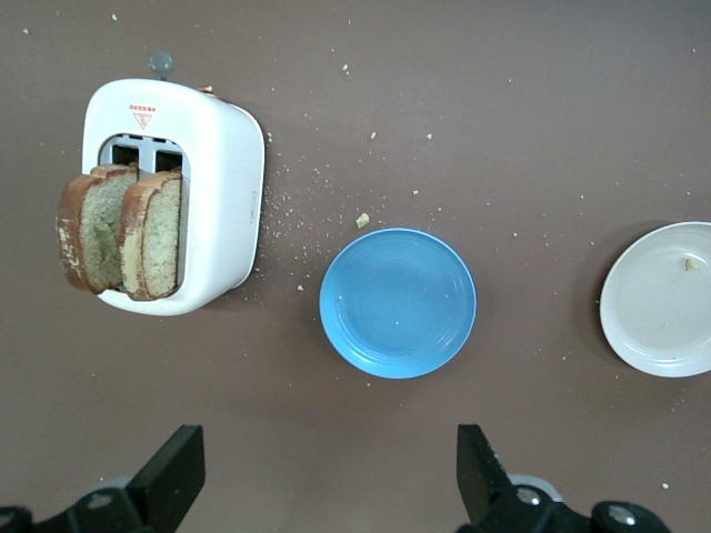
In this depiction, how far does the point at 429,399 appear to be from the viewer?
0.597 m

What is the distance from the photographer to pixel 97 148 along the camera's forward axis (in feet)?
1.284

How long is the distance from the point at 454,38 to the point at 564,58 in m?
0.130

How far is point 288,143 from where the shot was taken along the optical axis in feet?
1.765

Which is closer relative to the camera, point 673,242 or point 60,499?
point 673,242

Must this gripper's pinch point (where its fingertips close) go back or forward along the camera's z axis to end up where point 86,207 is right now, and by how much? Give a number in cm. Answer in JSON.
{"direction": "forward", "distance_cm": 17.4}

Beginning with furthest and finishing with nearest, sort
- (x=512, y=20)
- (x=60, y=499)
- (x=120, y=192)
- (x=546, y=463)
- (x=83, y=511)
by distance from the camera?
(x=60, y=499) > (x=546, y=463) > (x=512, y=20) > (x=120, y=192) > (x=83, y=511)

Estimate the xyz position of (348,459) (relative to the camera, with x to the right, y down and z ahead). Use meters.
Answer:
(-0.016, 0.273, 0.623)

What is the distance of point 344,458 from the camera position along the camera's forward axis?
623 millimetres

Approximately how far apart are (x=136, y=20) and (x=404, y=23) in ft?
1.069

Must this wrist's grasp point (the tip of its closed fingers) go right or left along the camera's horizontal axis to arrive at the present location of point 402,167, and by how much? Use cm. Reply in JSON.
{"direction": "right", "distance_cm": 6.4}

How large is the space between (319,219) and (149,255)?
0.244 metres

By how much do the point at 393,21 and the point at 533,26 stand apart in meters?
0.162

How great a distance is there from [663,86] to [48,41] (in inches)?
29.31

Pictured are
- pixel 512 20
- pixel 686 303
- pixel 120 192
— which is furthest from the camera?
pixel 686 303

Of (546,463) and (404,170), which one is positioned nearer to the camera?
(404,170)

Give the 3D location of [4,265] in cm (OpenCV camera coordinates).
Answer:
(-49.4, -0.7, 59.5)

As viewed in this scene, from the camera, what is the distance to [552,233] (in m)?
0.540

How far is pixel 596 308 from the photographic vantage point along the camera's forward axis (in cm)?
55.5

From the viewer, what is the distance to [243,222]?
488 mm

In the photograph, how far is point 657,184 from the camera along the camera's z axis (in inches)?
20.47

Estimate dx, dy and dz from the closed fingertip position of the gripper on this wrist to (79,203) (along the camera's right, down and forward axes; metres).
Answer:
(-0.208, -0.115, 0.168)

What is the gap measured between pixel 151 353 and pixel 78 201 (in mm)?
335

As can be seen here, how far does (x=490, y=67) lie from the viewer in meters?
0.506

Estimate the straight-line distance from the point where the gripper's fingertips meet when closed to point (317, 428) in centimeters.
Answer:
48.3

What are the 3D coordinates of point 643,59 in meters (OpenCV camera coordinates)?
(0.329, -0.245, 0.493)

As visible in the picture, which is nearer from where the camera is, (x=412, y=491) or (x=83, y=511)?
(x=83, y=511)
